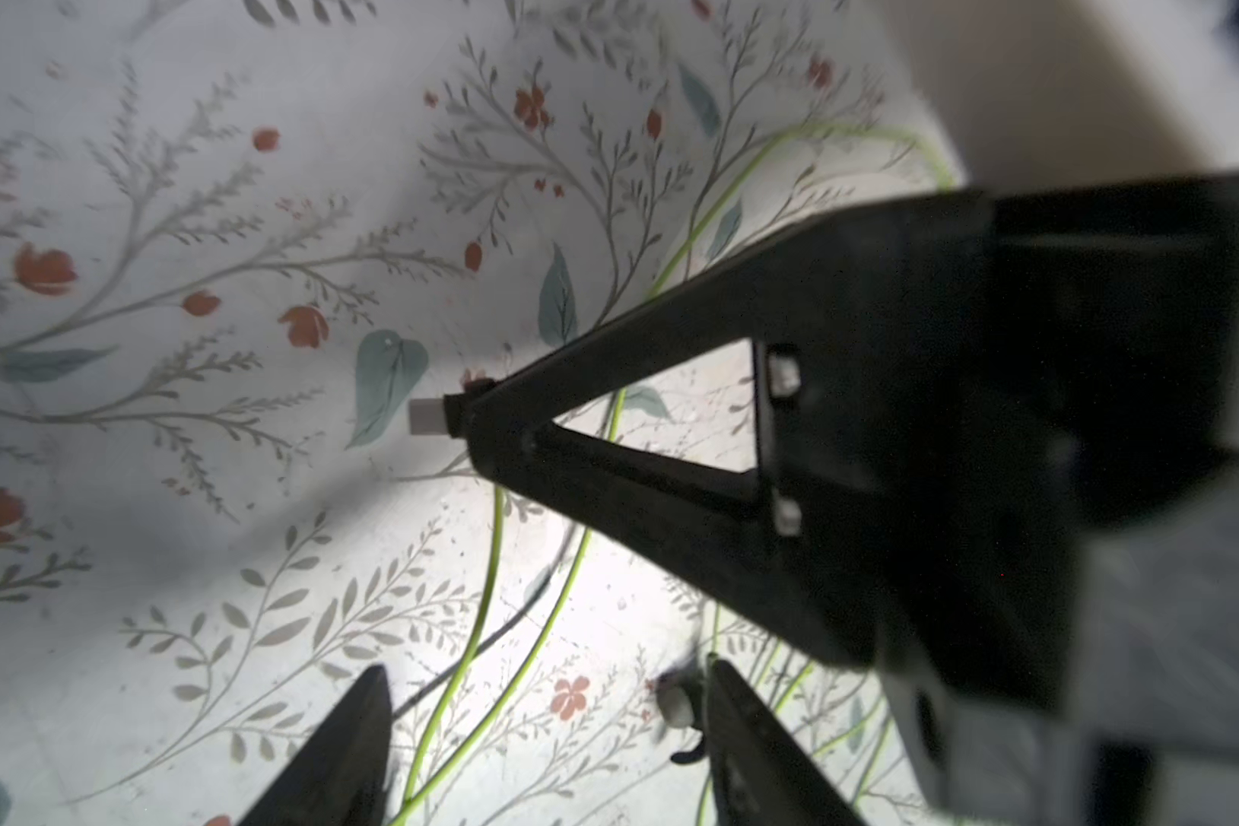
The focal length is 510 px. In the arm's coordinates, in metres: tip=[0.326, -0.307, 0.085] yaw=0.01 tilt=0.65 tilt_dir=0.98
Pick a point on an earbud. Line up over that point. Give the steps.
Earbud: at (675, 703)
Spot straight below the gripper: (457, 586)
Error right in the picture: about 0.078 m
Error up in the picture: about -0.046 m
Picture right, in the arm's axes = (cos(yaw), sin(yaw)) = (cos(0.01), sin(0.01)) = (1.000, 0.010)
Picture up, in the arm's axes = (-sin(yaw), cos(yaw)) = (-0.010, 1.000)
Move = error right * picture right + error up * picture up = 0.078 * (1.000, 0.010) + (-0.046) * (-0.010, 1.000) = (0.078, -0.045) m
Goal = tip + move = (0.326, -0.307) + (0.078, -0.045) = (0.404, -0.352) m
Length of the move = sqrt(0.078^2 + (-0.045)^2) = 0.090 m
Lined up already (within 0.02 m)? 0.090 >= 0.02, so no
